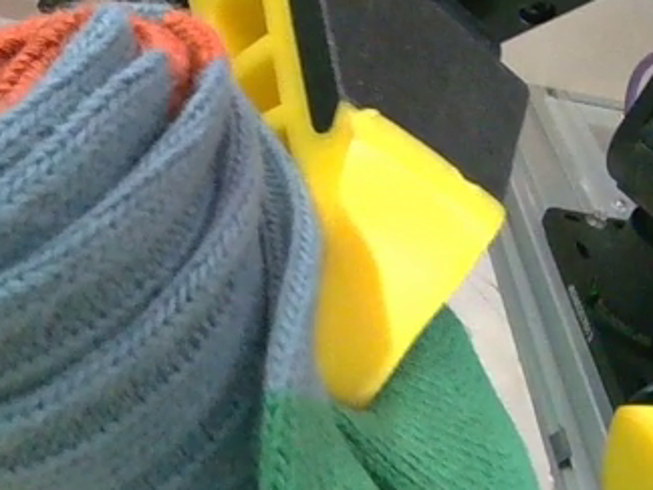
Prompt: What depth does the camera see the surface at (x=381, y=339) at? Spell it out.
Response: ten centimetres

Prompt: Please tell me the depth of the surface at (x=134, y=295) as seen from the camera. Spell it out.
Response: seven centimetres

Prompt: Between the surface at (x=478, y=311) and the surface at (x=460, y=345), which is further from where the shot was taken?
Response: the surface at (x=478, y=311)

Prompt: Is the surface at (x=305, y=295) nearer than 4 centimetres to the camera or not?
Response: nope

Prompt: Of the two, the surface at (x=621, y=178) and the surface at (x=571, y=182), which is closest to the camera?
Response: the surface at (x=621, y=178)

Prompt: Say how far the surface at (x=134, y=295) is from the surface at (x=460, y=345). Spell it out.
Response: six centimetres

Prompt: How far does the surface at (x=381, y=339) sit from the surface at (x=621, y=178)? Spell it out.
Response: thirty-five centimetres

